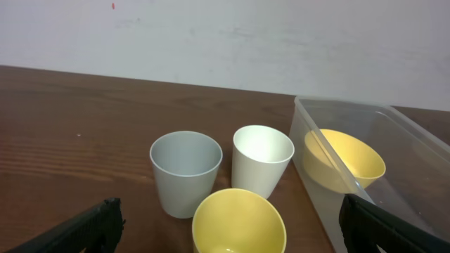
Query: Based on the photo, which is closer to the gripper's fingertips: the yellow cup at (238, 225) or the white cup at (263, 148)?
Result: the yellow cup
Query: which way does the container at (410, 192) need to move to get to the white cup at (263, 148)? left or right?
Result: left
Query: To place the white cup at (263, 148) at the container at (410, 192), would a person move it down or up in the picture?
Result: down
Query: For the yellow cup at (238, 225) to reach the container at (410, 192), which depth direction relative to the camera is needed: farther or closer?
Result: farther
